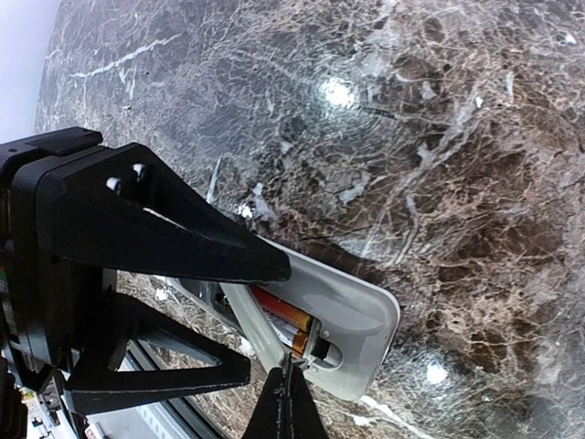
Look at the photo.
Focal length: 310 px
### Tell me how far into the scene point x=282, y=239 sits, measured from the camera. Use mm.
Roughly 143mm from the viewpoint.

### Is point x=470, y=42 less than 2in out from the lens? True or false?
False

